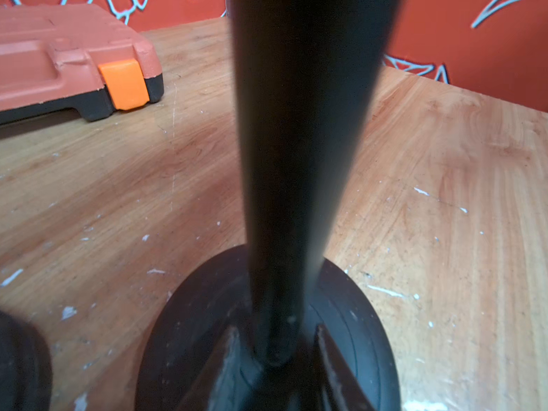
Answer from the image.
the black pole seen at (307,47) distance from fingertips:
9.5 centimeters
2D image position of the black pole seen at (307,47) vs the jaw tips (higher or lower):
higher
